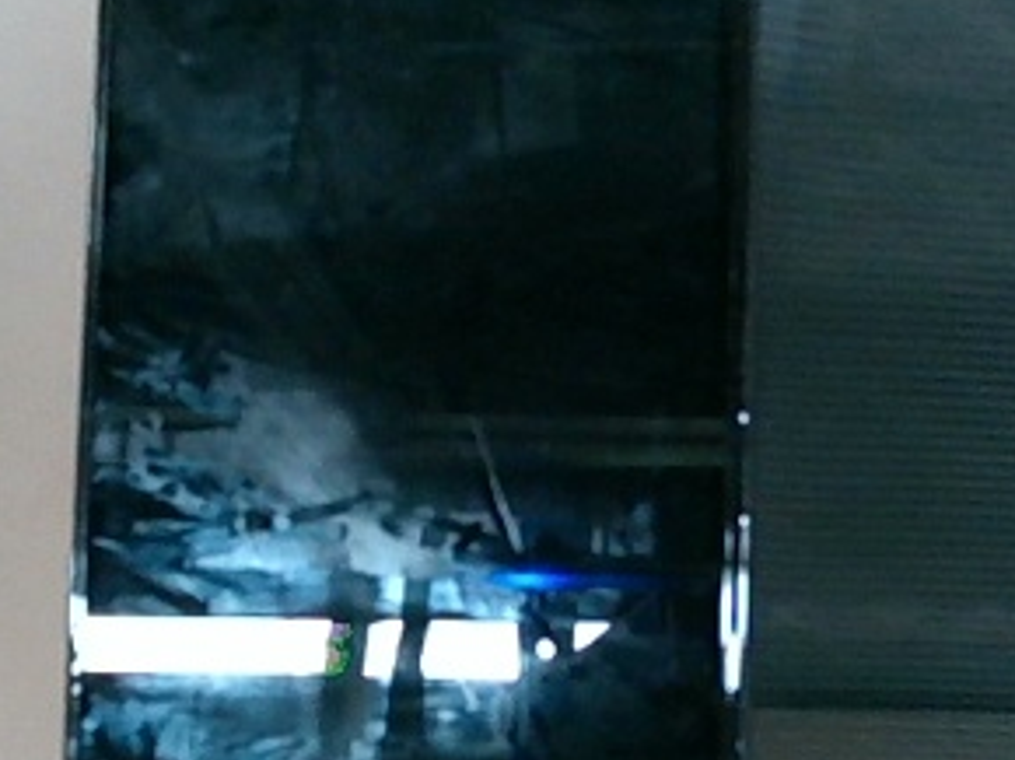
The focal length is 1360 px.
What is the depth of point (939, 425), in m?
0.411
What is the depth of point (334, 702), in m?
0.139
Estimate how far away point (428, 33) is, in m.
0.147
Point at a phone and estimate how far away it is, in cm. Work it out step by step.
Pixel: (411, 495)
Edge pixels: (80, 404), (741, 413)
Apparent span = sqrt((741 - 80)^2 + (413 - 404)^2) = 661 px
Physical span ≈ 6.9 cm
Distance = focal length * physical span / apparent span = 1360 * 6.9 / 661 = 14.2 cm
